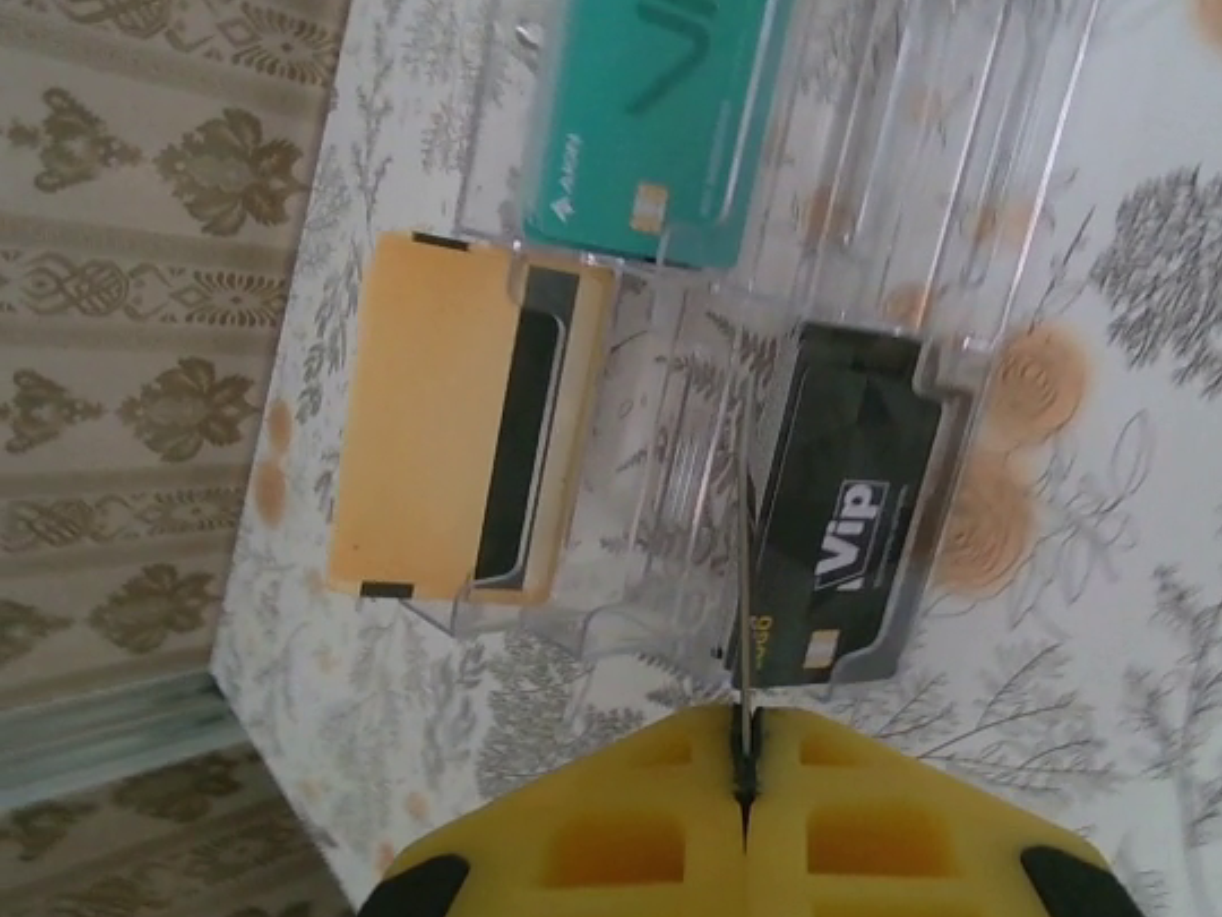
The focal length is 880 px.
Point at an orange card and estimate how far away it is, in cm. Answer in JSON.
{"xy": [437, 420], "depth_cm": 21.3}
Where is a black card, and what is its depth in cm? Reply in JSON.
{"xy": [845, 510], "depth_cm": 22.3}
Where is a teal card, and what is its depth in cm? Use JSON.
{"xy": [677, 78], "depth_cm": 20.0}
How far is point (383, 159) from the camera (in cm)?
41.1
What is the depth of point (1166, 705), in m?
0.208
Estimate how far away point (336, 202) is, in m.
0.440
